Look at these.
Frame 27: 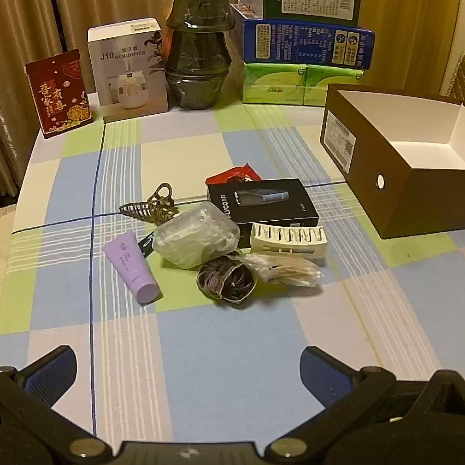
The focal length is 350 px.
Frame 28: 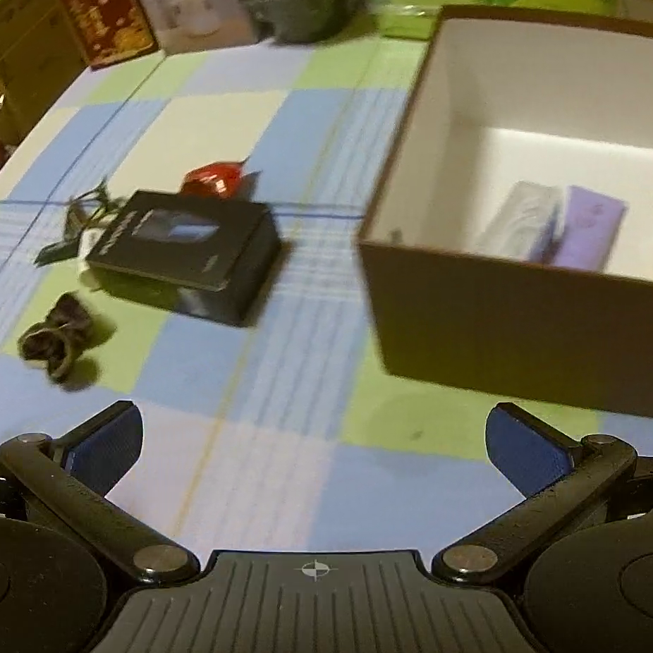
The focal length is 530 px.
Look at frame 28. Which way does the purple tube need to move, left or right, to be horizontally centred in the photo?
left
